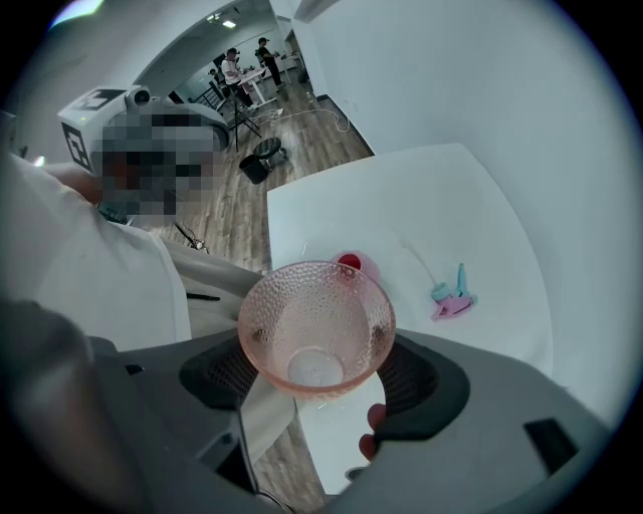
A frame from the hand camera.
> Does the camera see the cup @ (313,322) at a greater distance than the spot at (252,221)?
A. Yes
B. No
B
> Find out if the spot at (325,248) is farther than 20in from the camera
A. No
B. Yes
A
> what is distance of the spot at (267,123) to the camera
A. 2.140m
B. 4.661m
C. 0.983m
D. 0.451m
A
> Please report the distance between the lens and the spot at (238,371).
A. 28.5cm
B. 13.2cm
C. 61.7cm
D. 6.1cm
D
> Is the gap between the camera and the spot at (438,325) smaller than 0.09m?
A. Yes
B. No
B
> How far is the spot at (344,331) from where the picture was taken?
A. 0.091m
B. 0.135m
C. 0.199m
A
